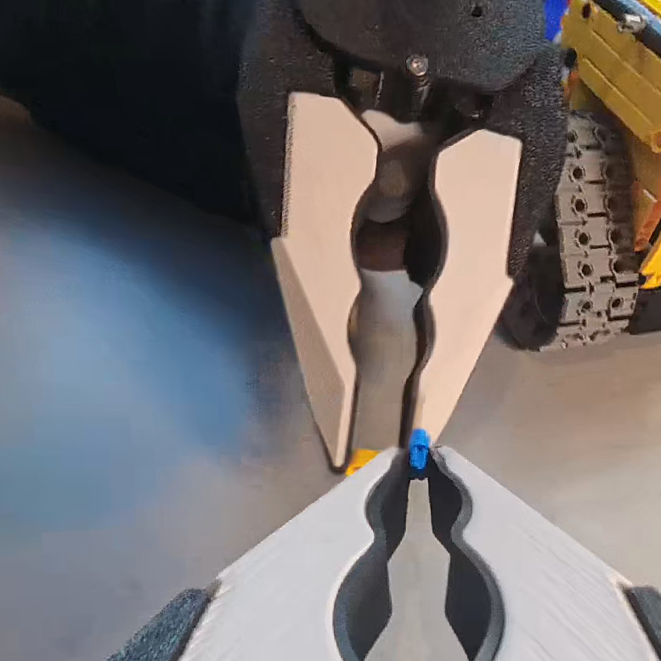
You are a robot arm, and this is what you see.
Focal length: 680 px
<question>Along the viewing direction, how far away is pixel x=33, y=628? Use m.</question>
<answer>0.187 meters.</answer>
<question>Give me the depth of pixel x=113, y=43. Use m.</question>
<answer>0.362 meters.</answer>
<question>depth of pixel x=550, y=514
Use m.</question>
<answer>0.233 meters.</answer>
